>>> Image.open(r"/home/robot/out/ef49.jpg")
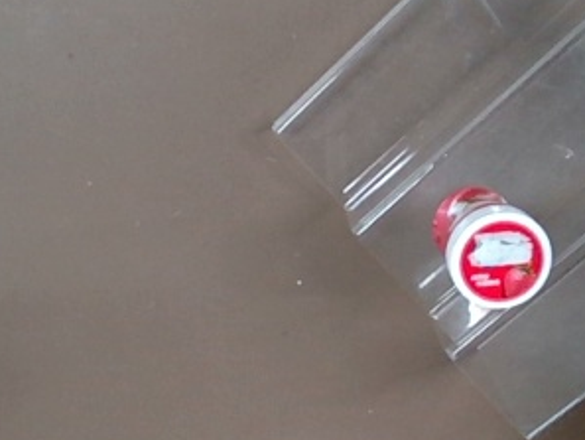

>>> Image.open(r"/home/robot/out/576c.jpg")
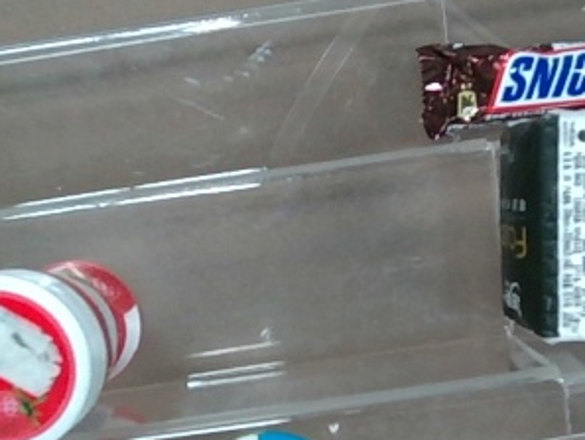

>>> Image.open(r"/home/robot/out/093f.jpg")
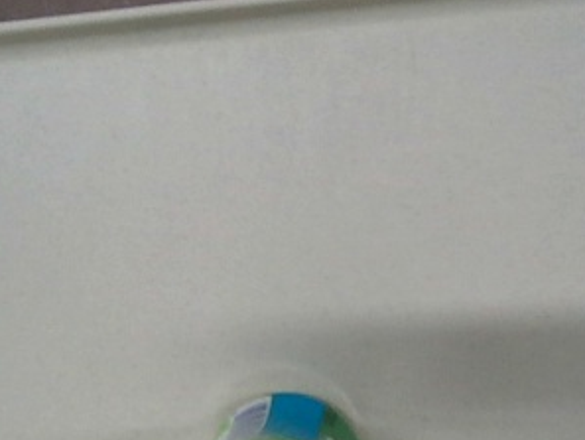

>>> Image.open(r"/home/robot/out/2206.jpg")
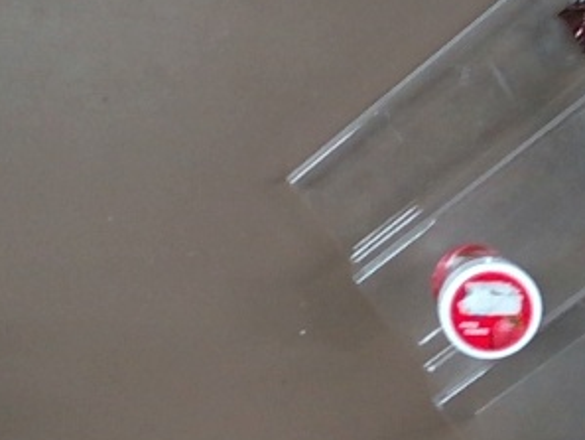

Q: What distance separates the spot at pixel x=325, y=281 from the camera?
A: 589 mm
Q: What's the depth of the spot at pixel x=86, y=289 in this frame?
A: 608 mm
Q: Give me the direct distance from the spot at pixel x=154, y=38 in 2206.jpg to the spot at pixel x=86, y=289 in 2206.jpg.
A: 202 mm
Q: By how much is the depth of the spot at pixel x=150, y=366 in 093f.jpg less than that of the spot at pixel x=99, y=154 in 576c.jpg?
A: 133 mm
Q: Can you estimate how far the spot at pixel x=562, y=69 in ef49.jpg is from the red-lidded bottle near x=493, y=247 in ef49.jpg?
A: 167 mm
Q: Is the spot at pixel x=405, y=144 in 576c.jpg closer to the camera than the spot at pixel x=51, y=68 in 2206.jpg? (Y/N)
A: Y
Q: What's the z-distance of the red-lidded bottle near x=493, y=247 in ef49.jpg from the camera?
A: 401 mm
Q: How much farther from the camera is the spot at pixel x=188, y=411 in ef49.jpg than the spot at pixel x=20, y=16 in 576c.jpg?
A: 226 mm
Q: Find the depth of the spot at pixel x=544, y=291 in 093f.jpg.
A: 243 mm
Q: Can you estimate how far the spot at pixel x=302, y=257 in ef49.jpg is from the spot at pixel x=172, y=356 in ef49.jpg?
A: 133 mm
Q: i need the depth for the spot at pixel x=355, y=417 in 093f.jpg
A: 250 mm
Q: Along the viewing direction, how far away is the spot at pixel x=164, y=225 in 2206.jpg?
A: 597 mm
